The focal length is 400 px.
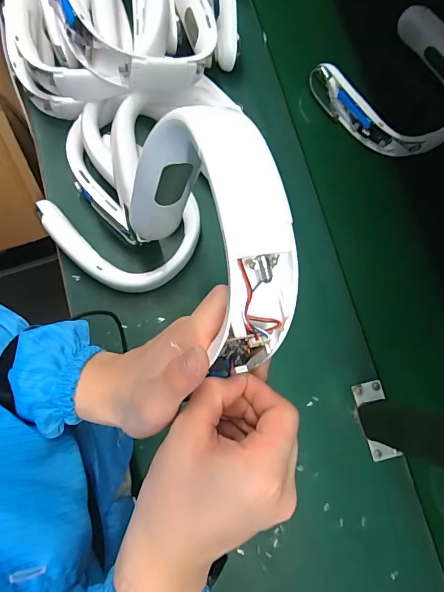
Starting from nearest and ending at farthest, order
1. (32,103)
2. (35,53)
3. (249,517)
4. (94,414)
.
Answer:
(249,517)
(94,414)
(35,53)
(32,103)

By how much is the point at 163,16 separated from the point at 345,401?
595 mm

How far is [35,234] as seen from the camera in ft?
2.055

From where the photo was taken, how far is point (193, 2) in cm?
54.6

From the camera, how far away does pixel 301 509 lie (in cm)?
53.0

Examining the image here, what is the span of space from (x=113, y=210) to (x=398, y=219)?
1.859 ft

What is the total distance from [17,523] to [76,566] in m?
0.064

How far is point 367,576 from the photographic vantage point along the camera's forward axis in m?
0.519

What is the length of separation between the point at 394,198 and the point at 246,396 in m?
0.696

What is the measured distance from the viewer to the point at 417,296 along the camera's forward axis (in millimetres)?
812

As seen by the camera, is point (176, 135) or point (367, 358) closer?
point (176, 135)

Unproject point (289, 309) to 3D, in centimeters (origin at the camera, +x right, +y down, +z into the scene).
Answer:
(3.8, 0.8, 23.4)

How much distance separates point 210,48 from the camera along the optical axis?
501mm

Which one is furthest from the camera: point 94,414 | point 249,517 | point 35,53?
point 35,53

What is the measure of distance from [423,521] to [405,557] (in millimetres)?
51

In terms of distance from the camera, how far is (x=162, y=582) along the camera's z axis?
7.96 inches

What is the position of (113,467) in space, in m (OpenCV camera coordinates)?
(-0.106, 0.165, 0.373)

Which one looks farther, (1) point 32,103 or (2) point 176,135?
(1) point 32,103

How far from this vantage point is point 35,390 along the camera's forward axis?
9.98 inches

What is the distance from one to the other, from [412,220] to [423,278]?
0.377 feet

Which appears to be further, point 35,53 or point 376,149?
point 376,149

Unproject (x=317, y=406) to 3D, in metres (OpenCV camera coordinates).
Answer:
(0.127, 0.149, 0.550)

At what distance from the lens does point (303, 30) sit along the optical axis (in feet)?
3.627
